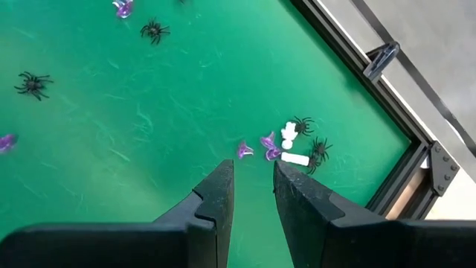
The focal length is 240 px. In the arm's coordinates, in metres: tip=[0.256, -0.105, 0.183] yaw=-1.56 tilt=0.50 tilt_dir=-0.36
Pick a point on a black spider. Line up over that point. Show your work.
Black spider: at (33, 85)
Going straight down, the gripper lands at: (214, 163)
Gap right in the image ~ -0.197 m
Gap up in the image ~ 0.083 m
Image right, in the arm's axes = (cos(yaw), sin(yaw)) = (cos(-1.56), sin(-1.56)) = (0.011, -1.000)
Image up, in the arm's axes = (-sin(yaw), cos(yaw)) = (1.000, 0.011)
Move = gap right * image right + gap up * image up = -0.197 * (0.011, -1.000) + 0.083 * (1.000, 0.011) = (0.081, 0.198) m
Goal = tip + move = (0.256, -0.105) + (0.081, 0.198) = (0.337, 0.093) m
Distance to move = sqrt(0.081**2 + 0.198**2) = 0.214 m
Lined up before the move (within 0.02 m)? 0.214 >= 0.02, so no
